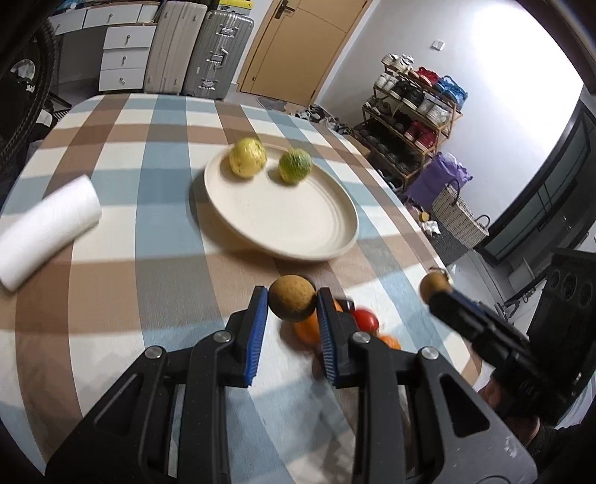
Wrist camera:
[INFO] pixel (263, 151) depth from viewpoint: 0.267 m
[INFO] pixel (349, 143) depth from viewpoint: 0.585 m
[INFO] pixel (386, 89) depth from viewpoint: 1.340 m
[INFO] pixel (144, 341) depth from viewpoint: 0.125 m
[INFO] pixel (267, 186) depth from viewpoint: 0.292 m
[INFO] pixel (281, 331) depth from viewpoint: 0.179 m
